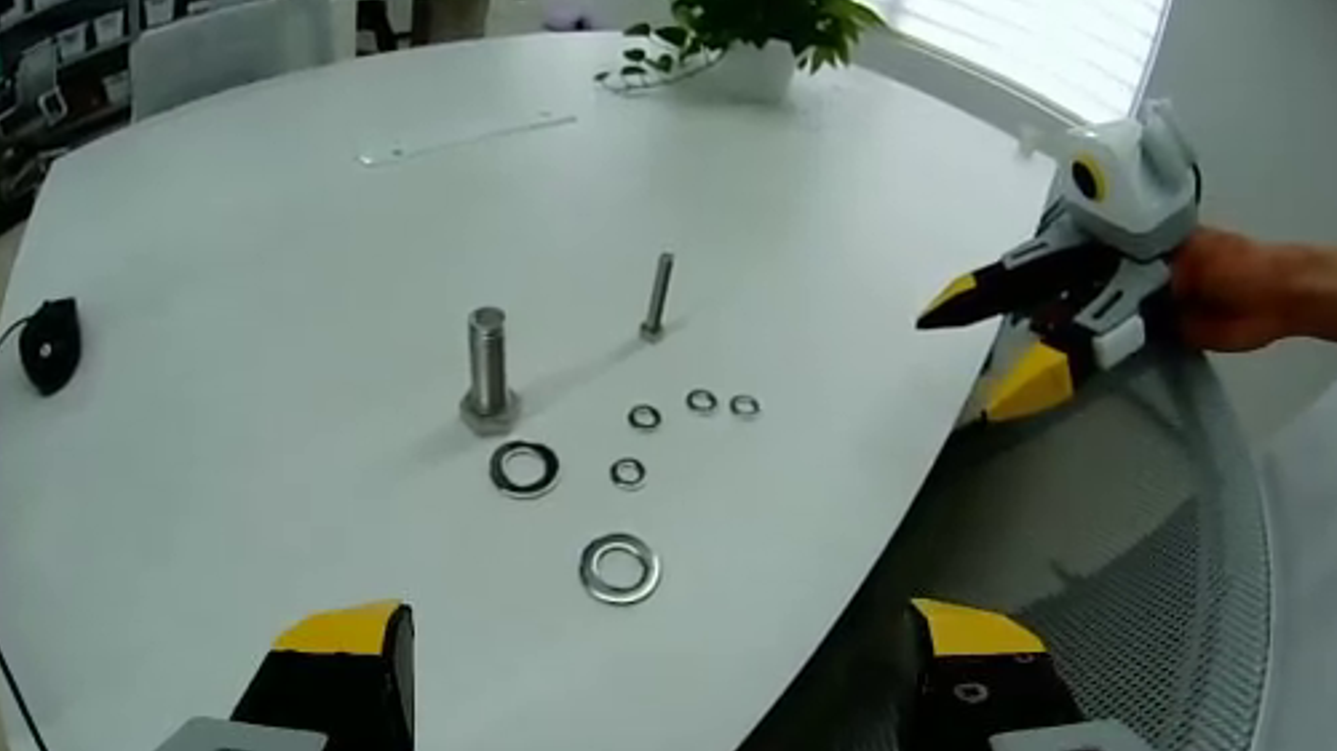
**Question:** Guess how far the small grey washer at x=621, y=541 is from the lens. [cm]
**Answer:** roughly 26.0 centimeters

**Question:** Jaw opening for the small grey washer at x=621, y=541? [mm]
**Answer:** roughly 36 millimeters

